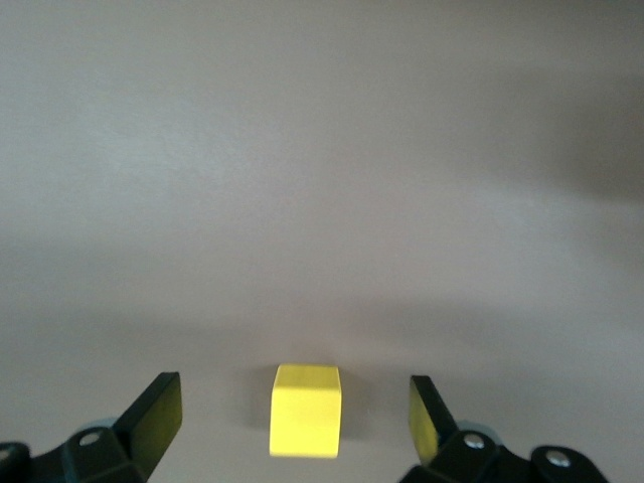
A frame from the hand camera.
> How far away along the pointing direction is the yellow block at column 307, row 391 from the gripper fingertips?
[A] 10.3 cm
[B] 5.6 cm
A
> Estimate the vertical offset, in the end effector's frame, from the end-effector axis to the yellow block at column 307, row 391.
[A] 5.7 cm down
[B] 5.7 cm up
A
